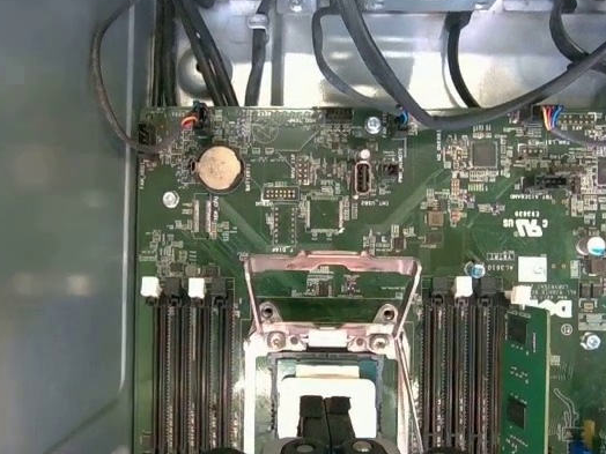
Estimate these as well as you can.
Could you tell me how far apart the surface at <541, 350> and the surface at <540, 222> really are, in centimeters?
They're about 6.3 centimeters apart.
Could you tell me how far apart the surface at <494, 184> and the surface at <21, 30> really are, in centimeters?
They're about 19.2 centimeters apart.
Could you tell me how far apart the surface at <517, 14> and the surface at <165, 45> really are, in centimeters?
They're about 17.8 centimeters apart.
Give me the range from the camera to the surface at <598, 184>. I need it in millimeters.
Roughly 212 millimeters.
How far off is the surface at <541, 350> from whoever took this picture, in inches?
Somewhere near 7.0 inches.
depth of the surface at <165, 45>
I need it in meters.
0.233 meters from the camera.
